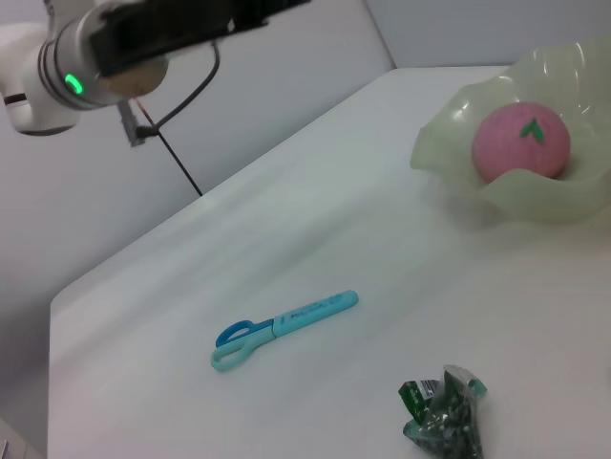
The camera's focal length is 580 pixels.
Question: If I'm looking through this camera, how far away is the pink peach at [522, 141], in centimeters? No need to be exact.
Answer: 41 cm

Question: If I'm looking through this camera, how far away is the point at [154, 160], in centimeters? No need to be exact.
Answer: 83 cm

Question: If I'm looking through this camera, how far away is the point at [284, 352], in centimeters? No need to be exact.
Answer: 42 cm

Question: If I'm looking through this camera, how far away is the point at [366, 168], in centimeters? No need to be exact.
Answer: 62 cm

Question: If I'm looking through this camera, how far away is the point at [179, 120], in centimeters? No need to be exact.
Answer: 83 cm

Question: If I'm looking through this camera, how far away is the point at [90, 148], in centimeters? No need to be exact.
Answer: 79 cm

